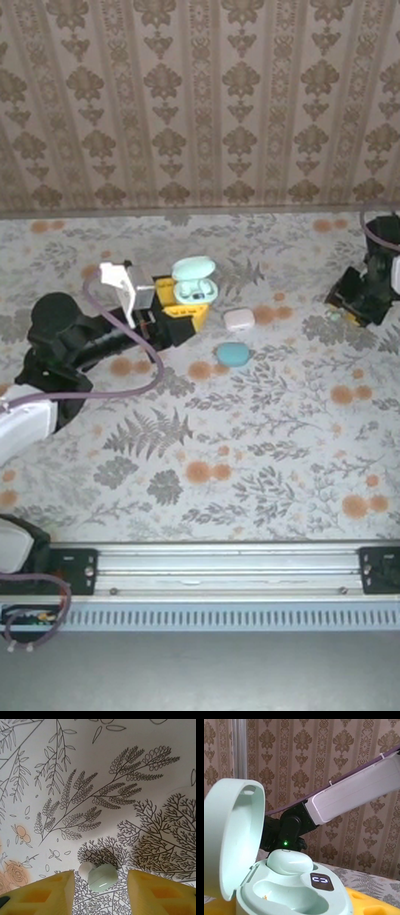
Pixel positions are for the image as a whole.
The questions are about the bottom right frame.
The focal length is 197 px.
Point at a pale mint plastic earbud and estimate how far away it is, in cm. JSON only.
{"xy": [288, 859], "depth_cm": 8.3}
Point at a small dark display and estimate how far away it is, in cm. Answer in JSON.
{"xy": [322, 881], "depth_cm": 7.6}
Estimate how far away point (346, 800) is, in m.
0.351
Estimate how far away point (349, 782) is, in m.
0.340
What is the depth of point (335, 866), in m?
0.788
